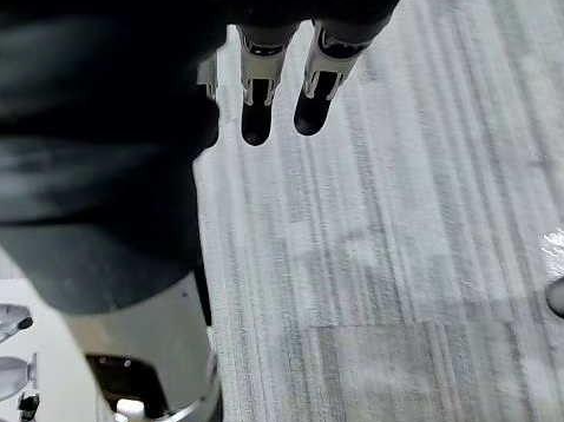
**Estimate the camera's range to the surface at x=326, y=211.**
Depth: 0.653 meters.

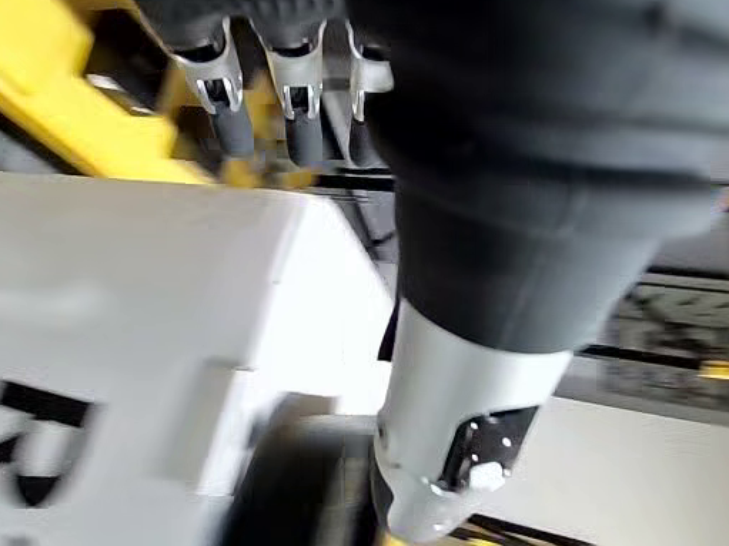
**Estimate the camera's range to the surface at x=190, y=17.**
Depth: 0.086 meters.

